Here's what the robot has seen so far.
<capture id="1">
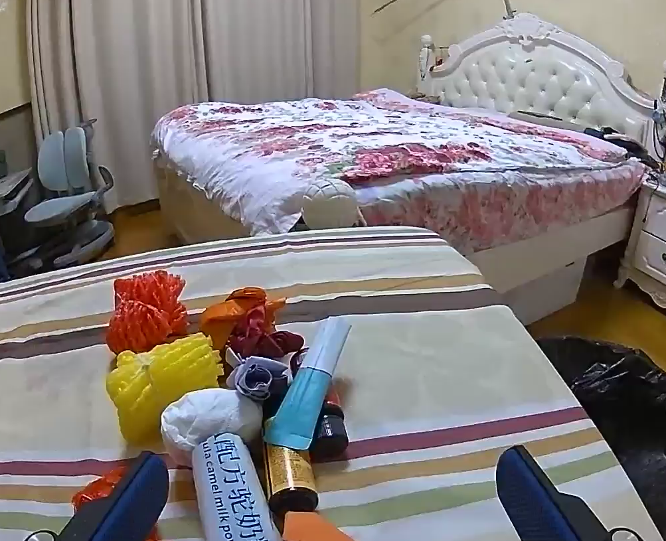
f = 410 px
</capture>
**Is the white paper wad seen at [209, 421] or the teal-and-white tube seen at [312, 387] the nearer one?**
the white paper wad

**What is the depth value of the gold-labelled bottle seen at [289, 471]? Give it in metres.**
roughly 0.17m

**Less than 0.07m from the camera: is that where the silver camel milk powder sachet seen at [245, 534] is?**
no

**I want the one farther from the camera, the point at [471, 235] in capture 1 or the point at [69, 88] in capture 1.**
the point at [69, 88] in capture 1

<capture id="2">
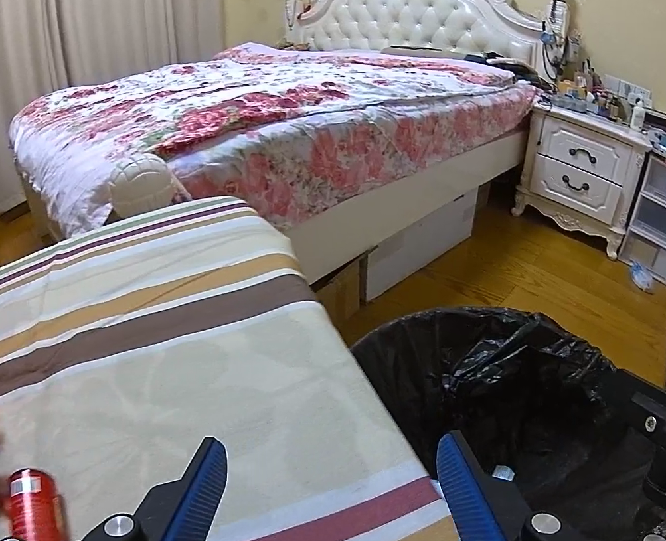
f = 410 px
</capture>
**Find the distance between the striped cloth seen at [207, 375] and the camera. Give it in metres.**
roughly 0.19m

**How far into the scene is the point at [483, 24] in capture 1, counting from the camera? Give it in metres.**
roughly 2.30m

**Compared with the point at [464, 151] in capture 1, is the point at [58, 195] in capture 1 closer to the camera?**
no

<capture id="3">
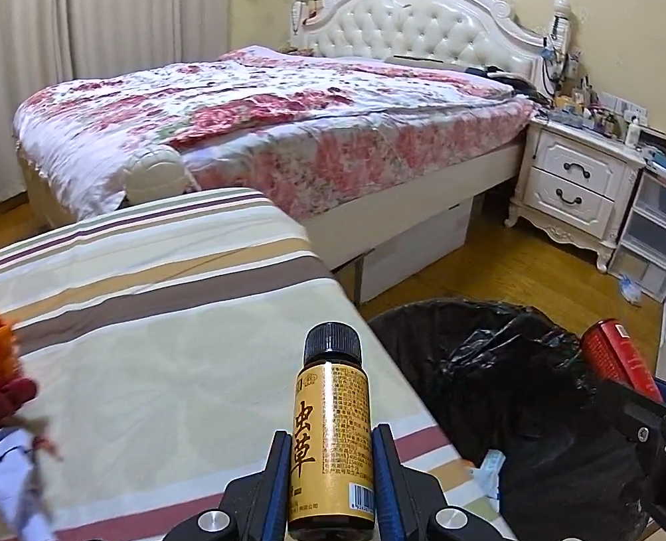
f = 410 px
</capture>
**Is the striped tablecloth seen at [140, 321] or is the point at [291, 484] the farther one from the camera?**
the striped tablecloth seen at [140, 321]

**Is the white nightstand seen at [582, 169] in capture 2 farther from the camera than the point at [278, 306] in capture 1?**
yes

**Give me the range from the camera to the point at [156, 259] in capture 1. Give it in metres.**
roughly 0.44m

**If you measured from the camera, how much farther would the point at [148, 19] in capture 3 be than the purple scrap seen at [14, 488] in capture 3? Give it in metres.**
roughly 2.18m

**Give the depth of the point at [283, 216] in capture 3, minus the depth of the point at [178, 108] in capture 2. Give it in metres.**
-0.39m

